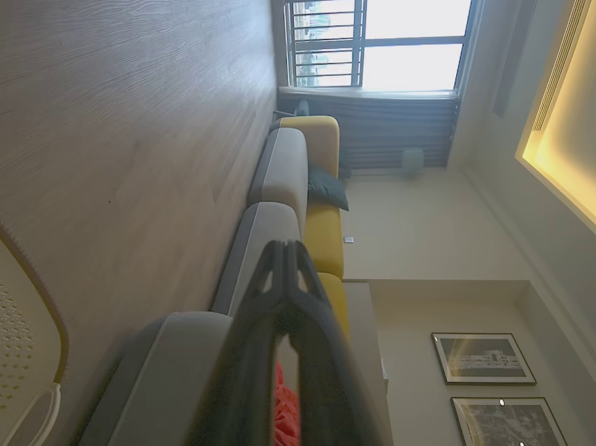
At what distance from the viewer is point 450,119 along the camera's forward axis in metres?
3.739

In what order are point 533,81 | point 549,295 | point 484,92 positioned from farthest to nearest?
point 484,92
point 533,81
point 549,295

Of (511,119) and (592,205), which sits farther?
(511,119)

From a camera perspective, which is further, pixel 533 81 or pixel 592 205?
pixel 533 81

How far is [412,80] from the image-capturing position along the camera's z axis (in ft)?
13.068

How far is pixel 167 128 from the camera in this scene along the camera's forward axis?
1046mm

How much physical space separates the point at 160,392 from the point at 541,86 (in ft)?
12.257

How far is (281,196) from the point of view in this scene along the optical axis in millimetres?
2075

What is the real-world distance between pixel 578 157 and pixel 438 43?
79.09 inches

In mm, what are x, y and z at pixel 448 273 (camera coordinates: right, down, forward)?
(1216, 408, 2682)

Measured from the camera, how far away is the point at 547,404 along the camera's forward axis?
2105 mm

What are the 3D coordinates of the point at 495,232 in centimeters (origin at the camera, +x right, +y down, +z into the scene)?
(185.2, 8.8, 308.3)

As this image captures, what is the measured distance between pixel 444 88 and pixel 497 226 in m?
1.842

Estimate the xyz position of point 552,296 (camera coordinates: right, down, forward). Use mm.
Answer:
(1952, 564, 2509)

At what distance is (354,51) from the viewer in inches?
145.97

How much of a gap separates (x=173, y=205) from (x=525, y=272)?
2.825m

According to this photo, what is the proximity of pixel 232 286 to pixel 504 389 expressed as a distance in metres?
2.010

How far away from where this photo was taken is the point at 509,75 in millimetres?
3400

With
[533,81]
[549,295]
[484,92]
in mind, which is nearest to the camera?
[549,295]

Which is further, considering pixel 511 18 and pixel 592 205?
pixel 511 18

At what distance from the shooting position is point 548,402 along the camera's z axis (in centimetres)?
212.4

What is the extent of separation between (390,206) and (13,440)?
3.361 meters

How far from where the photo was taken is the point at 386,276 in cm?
267.0
